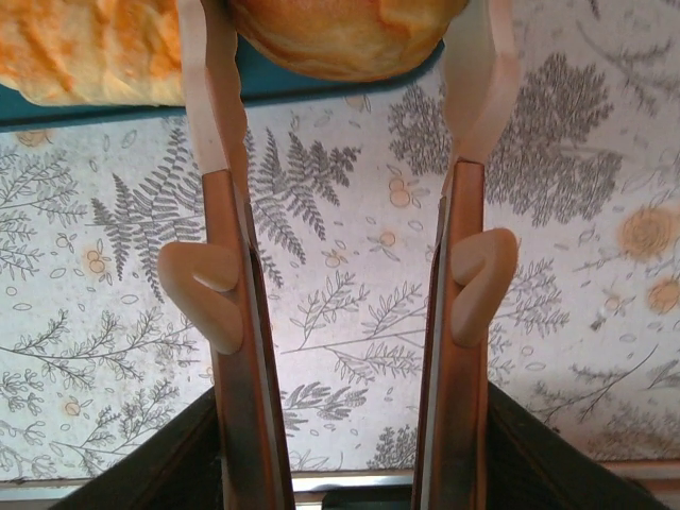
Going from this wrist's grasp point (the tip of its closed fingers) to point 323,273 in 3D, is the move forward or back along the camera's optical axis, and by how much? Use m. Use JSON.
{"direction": "forward", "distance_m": 0.143}

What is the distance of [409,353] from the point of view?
245 millimetres

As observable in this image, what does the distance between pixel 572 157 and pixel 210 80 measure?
20.7 centimetres

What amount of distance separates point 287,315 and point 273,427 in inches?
6.55

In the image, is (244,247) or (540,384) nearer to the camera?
(244,247)

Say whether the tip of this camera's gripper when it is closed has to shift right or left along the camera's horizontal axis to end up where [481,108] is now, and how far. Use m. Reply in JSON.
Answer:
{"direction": "right", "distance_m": 0.029}

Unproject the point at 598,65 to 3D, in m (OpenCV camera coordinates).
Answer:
(0.137, -0.103, 0.219)

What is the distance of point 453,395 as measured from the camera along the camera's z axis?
7.7 cm

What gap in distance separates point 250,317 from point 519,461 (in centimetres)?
5.4

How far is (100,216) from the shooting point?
0.237 meters

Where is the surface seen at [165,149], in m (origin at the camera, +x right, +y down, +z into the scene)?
(-0.099, -0.061, 0.230)

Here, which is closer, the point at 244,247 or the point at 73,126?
the point at 244,247

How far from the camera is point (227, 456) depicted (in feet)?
0.251

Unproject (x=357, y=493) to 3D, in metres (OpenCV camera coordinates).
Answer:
(0.010, 0.145, 0.255)

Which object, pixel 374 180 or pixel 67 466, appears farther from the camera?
pixel 67 466

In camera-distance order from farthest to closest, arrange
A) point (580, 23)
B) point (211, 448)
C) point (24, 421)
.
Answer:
point (24, 421) > point (580, 23) > point (211, 448)

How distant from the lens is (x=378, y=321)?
0.243 m

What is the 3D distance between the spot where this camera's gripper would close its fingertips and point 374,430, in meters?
0.175

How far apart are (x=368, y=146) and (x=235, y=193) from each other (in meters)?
0.153

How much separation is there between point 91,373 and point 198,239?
0.357 ft

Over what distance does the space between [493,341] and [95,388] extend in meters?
0.244

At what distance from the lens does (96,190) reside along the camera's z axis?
23.5 centimetres

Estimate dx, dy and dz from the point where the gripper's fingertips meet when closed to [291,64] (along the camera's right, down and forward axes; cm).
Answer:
(-1.6, -8.8, 2.3)

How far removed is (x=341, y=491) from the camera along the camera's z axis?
257 mm

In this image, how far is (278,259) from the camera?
0.783ft

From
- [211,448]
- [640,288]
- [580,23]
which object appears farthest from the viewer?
[640,288]

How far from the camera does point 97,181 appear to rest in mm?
234
